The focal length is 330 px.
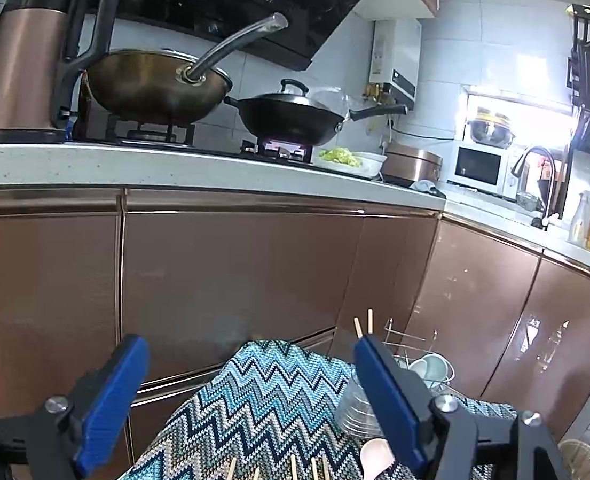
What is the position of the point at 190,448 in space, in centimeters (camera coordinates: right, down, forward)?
(-12.3, 26.3, 33.5)

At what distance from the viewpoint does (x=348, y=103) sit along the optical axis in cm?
151.3

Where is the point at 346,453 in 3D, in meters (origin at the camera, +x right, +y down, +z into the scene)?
(0.082, 0.297, 0.386)

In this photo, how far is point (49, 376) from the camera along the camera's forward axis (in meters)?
0.338

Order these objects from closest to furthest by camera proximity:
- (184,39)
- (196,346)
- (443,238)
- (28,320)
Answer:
(28,320), (196,346), (184,39), (443,238)

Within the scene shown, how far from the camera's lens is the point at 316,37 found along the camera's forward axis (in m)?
1.045

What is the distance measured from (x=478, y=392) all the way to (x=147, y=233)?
1336 millimetres

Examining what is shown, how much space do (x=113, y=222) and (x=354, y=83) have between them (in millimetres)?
1480

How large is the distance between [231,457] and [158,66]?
623 mm

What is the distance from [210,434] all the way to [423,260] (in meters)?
1.067

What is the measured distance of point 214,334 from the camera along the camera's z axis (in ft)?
1.798

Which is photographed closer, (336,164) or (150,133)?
(150,133)

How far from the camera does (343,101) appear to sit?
4.866ft

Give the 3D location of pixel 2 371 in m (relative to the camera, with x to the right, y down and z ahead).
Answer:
(-0.388, 0.179, 0.281)

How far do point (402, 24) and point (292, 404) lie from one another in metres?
1.810

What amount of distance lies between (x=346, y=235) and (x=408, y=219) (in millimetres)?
347

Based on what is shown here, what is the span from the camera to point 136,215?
1.259ft

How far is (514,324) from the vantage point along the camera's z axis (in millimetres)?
1006

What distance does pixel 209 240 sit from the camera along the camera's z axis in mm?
480

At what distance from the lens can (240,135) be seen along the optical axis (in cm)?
113.4

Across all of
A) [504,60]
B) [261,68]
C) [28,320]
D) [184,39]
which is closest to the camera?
[28,320]

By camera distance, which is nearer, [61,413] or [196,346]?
[61,413]
